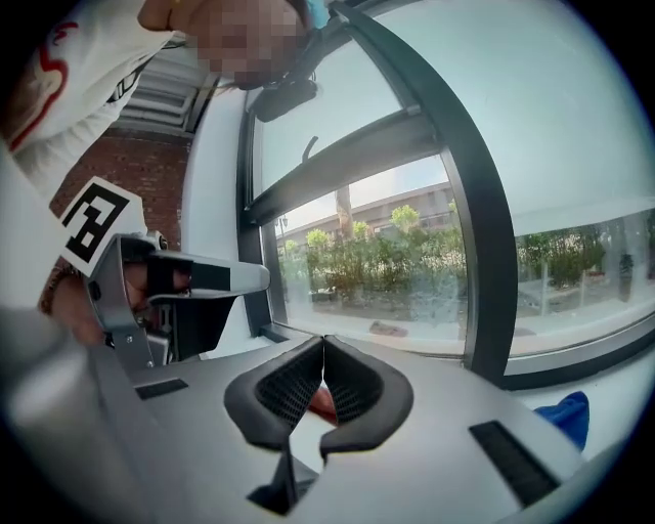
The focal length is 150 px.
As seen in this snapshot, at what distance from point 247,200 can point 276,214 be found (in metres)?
0.216

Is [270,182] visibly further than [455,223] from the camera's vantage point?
Yes

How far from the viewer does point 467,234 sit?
265 millimetres

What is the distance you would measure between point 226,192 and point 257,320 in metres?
0.716

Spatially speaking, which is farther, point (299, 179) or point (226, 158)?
point (226, 158)

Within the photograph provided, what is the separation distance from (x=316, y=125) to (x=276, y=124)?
350 millimetres

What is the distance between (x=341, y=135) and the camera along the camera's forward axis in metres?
0.428

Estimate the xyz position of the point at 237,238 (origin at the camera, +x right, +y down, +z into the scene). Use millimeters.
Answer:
(-468, -102, 750)

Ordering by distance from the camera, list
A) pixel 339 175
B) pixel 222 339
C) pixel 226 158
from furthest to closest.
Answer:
pixel 226 158
pixel 222 339
pixel 339 175

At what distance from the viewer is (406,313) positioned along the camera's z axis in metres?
0.416

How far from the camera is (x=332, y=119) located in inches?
17.59

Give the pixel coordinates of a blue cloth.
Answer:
(565, 413)

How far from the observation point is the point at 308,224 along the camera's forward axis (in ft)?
2.086

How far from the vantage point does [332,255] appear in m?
0.575

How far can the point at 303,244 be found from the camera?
667 millimetres

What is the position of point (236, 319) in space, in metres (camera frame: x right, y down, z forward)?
(-0.462, 0.320, 0.703)

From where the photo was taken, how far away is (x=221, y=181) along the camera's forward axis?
27.40 inches

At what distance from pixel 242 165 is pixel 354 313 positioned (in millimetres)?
977
